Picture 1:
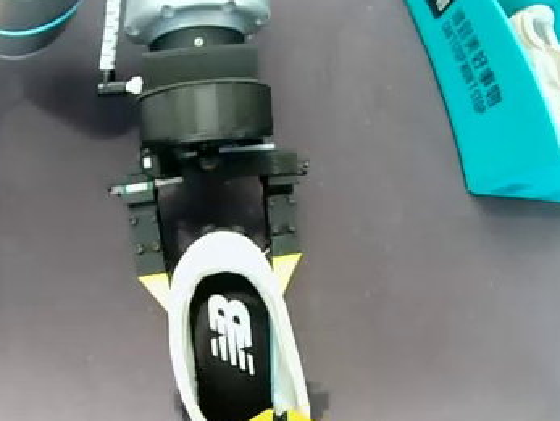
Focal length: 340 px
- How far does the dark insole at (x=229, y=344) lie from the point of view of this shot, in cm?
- Around 22.7 cm.
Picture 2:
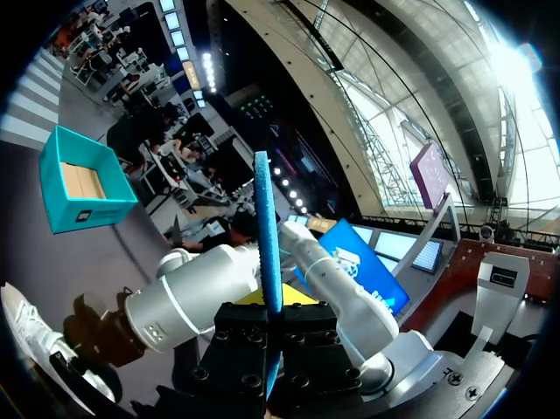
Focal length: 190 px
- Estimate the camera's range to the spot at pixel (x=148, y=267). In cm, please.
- Around 58.7 cm.
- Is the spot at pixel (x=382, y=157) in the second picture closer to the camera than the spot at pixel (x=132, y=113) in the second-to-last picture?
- No.
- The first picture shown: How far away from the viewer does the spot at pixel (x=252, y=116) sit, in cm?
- Around 15.0 cm.
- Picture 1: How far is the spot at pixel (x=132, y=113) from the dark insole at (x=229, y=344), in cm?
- Around 23.3 cm.
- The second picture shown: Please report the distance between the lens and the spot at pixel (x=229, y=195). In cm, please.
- Around 504.6 cm.
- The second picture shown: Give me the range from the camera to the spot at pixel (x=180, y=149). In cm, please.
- Around 291.1 cm.
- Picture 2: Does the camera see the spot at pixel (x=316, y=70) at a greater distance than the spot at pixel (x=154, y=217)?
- Yes.
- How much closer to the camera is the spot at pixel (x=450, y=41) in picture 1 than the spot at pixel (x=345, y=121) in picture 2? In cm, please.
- 487.9 cm.
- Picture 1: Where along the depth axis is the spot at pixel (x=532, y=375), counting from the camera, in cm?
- Around 31.4 cm.
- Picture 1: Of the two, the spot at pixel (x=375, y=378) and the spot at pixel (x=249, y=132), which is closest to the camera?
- The spot at pixel (x=249, y=132).
